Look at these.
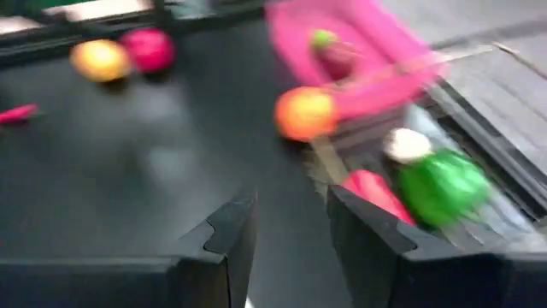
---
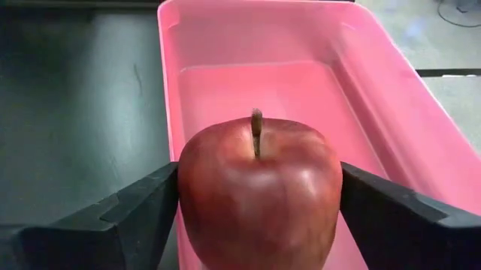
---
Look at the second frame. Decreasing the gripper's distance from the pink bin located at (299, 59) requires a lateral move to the right.
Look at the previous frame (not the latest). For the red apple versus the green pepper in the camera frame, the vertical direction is up.
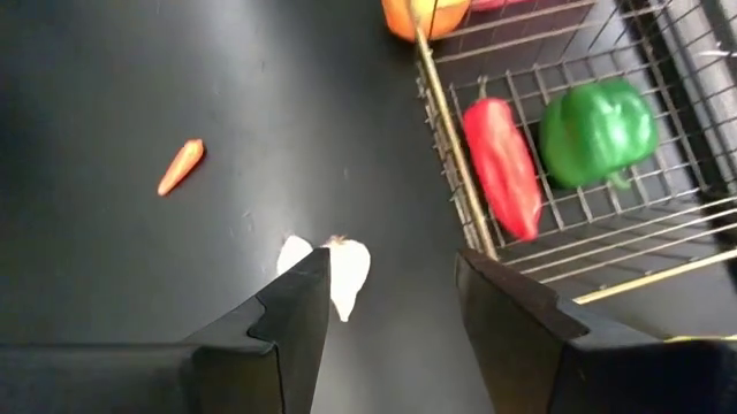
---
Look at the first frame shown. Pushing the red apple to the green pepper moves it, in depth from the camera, closer
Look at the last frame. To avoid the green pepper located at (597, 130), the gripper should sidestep left.
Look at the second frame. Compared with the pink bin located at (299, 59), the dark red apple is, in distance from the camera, closer.
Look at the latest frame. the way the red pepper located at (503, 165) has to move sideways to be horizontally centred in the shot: left.
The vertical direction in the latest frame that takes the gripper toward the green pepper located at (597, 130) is up.
